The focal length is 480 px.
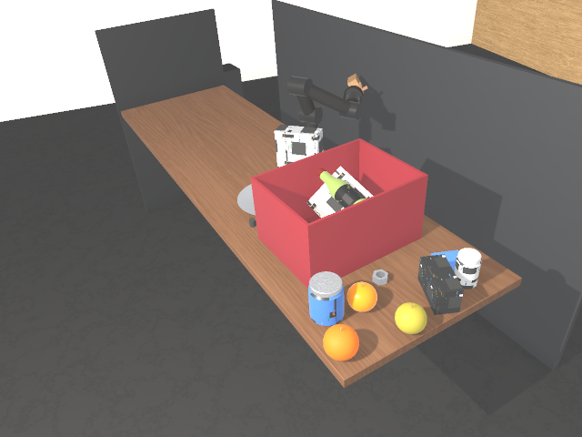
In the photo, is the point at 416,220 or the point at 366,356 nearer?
the point at 366,356

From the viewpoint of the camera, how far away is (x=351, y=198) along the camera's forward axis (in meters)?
1.331

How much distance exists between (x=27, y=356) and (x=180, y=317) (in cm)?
63.9

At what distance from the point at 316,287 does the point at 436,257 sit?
347mm

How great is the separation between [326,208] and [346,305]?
12.80 inches

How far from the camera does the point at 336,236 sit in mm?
1242

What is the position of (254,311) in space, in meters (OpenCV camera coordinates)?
(-0.164, 0.415, 2.135)

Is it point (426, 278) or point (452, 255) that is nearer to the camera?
point (426, 278)

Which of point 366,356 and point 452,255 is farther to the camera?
point 452,255

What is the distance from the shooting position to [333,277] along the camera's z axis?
1173mm

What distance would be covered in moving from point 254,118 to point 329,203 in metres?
0.992

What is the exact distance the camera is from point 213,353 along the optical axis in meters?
1.958

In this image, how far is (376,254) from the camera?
137.3 cm

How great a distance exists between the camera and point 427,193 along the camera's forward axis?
2056mm

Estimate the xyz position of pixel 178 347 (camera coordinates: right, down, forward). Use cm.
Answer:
(-46.7, 53.5, 199.7)

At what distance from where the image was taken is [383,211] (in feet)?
4.261

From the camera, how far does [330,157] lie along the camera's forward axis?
4.928 feet
